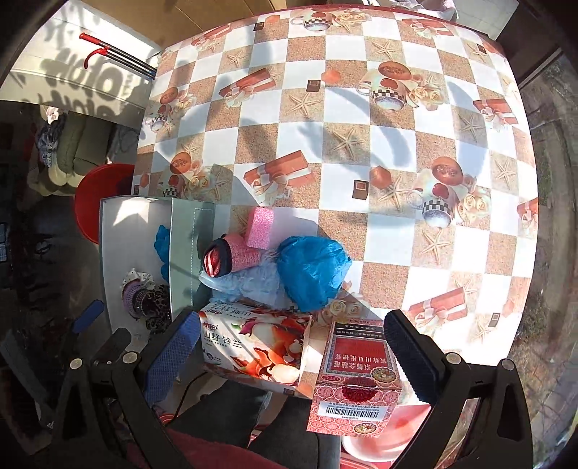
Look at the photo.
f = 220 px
How much is the distance from the spot seen at column 253, row 343 to the pink foam block seen at column 260, row 228 (cm)?
It comes to 14.7 centimeters.

Depth check: which is nearer the camera, pixel column 151, row 182 or the spot seen at column 253, row 343?
The spot seen at column 253, row 343 is closest.

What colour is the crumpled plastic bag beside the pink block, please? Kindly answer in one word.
Blue

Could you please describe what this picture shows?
A gripper reaches toward a table with a checkered, patterned cloth, where plastic bags, a pink block, a rolled fabric item and printed boxes sit near one edge, with an open box alongside.

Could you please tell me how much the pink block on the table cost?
I'm sorry, but I can't tell its price from the photo.

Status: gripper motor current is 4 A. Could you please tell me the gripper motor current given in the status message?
The gripper motor current is 4 A.

